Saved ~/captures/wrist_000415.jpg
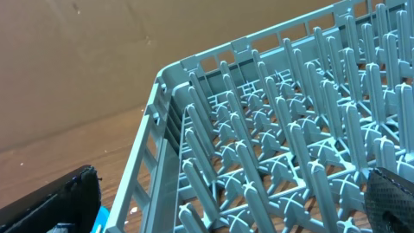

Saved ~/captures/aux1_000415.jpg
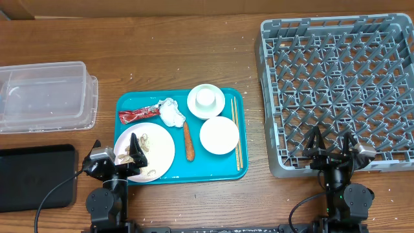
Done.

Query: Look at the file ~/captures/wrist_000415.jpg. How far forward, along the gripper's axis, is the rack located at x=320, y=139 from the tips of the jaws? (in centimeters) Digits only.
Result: 21.7
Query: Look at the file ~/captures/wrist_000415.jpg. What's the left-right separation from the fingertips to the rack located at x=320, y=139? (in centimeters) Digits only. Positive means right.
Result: 11.1
